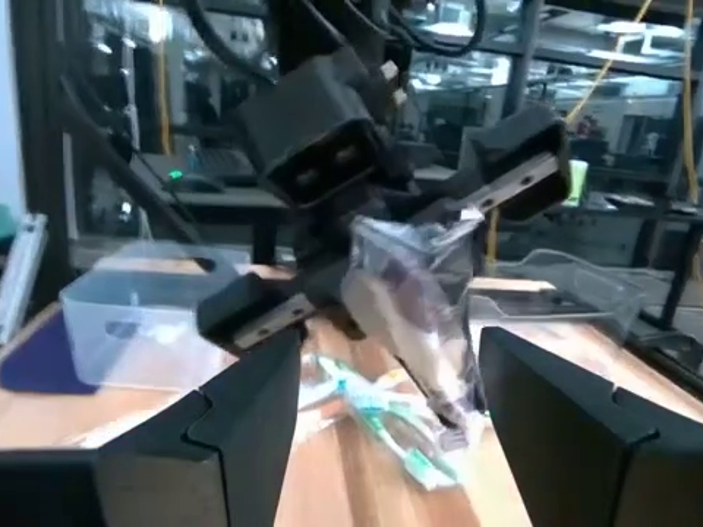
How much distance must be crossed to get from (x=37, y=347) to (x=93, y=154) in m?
0.216

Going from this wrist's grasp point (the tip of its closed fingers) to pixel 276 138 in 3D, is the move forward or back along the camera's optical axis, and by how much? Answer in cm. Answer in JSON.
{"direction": "forward", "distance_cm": 6.9}

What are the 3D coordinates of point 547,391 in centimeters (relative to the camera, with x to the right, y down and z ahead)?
(3.2, 2.1, 7.6)

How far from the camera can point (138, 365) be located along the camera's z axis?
0.413 metres

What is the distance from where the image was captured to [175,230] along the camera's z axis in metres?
0.575

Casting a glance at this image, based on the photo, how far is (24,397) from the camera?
0.393 meters

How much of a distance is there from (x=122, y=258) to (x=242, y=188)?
0.557 metres

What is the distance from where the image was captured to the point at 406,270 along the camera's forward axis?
10.3 cm

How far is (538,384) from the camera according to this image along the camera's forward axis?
3.11 inches

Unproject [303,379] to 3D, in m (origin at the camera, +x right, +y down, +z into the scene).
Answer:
(-0.046, 0.113, 0.464)

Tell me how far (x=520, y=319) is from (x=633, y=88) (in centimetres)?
382.7

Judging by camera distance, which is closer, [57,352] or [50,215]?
[57,352]

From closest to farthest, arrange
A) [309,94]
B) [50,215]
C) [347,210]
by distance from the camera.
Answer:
1. [309,94]
2. [347,210]
3. [50,215]

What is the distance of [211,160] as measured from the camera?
1232 millimetres

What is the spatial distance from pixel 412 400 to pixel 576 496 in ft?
1.165

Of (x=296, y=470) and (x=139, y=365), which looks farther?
(x=139, y=365)

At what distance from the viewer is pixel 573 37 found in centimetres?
350.9

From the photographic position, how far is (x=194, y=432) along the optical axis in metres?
0.061

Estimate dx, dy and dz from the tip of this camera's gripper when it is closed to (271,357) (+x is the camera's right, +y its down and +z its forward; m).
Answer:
(-0.026, -0.001, -0.021)

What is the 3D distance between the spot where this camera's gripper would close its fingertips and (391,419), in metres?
0.309

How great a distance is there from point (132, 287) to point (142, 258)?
39 millimetres

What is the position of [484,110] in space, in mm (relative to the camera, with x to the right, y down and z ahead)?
(1015, -1173, 3629)

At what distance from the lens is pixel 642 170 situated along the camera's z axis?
3817 mm

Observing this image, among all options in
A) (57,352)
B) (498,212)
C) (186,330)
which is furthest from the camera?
(57,352)

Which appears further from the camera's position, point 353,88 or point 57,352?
point 57,352

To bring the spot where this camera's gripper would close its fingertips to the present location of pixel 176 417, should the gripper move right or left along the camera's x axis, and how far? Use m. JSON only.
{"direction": "left", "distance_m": 0.035}

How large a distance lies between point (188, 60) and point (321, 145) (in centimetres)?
360.6
